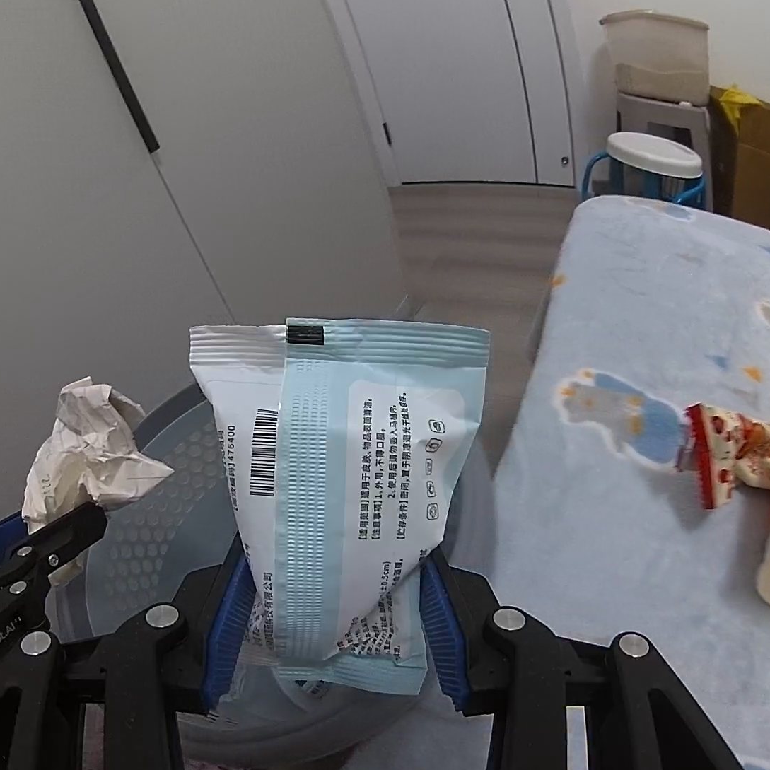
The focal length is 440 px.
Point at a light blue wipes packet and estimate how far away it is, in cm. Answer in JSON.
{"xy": [380, 401], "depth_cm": 9.8}
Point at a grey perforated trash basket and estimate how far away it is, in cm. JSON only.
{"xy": [176, 532], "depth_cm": 33.6}
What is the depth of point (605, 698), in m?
0.057
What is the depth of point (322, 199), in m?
0.694
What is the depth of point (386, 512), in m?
0.095
